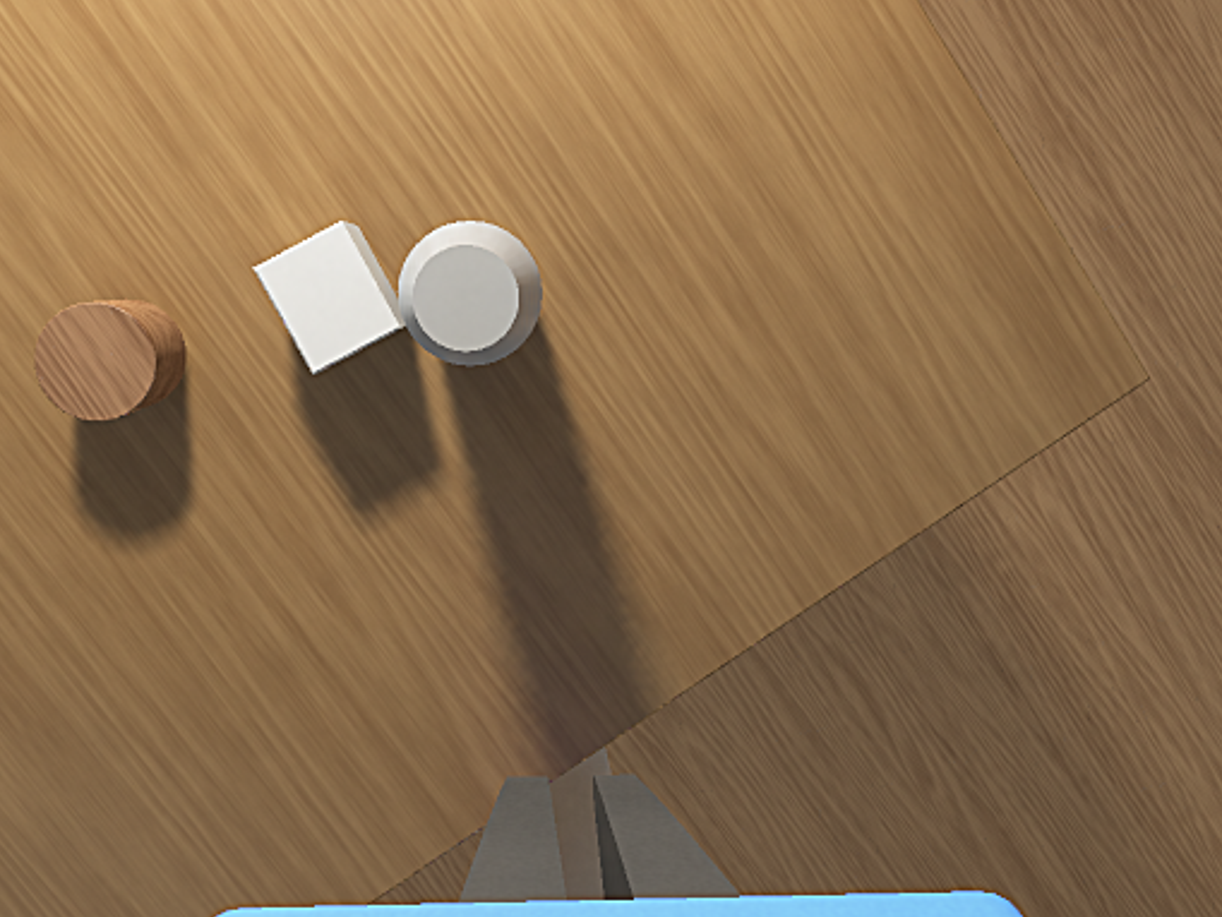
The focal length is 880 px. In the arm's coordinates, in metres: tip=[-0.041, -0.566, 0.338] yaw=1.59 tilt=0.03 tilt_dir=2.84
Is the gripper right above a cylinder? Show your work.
Cylinder: pixel (109, 358)
Going straight down, the gripper lands at: (521, 451)
Offset right in the picture ≈ -0.171 m
Offset up in the picture ≈ 0.049 m
Picture right, in the arm's axes = (cos(yaw), sin(yaw)) = (cos(1.59), sin(1.59)) = (-0.019, 1.000)
Picture up, in the arm's axes = (-sin(yaw), cos(yaw)) = (-1.000, -0.019)
Move = offset right × picture right + offset up × picture up = -0.171 × (-0.019, 1.000) + 0.049 × (-1.000, -0.019) = (-0.046, -0.172) m
New position = tip + move = (-0.041, -0.566) + (-0.046, -0.172) = (-0.087, -0.738) m
Distance to move = √((-0.046)² + (-0.172)²) = 0.178 m
Lined up (within 0.02 m)? 0.178 ≥ 0.02, so no
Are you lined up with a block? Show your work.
Block: pixel (332, 296)
Going straight down, the gripper lands at: (521, 451)
Offset right in the picture ≈ -0.077 m
Offset up in the picture ≈ 0.074 m
Picture right, in the arm's axes = (cos(yaw), sin(yaw)) = (cos(1.59), sin(1.59)) = (-0.019, 1.000)
Picture up, in the arm's axes = (-sin(yaw), cos(yaw)) = (-1.000, -0.019)
Move = offset right × picture right + offset up × picture up = -0.077 × (-0.019, 1.000) + 0.074 × (-1.000, -0.019) = (-0.073, -0.078) m
New position = tip + move = (-0.041, -0.566) + (-0.073, -0.078) = (-0.114, -0.644) m
Distance to move = √((-0.073)² + (-0.078)²) = 0.107 m
Lined up (within 0.02 m)? 0.107 ≥ 0.02, so no
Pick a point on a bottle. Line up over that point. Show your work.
Bottle: pixel (469, 294)
Going straight down, the gripper lands at: (521, 451)
Offset right in the picture ≈ -0.018 m
Offset up in the picture ≈ 0.078 m
Picture right, in the arm's axes = (cos(yaw), sin(yaw)) = (cos(1.59), sin(1.59)) = (-0.019, 1.000)
Picture up, in the arm's axes = (-sin(yaw), cos(yaw)) = (-1.000, -0.019)
Move = offset right × picture right + offset up × picture up = -0.018 × (-0.019, 1.000) + 0.078 × (-1.000, -0.019) = (-0.078, -0.019) m
New position = tip + move = (-0.041, -0.566) + (-0.078, -0.019) = (-0.119, -0.585) m
Distance to move = √((-0.078)² + (-0.019)²) = 0.080 m
Lined up already (within 0.02 m)? 0.080 ≥ 0.02, so no
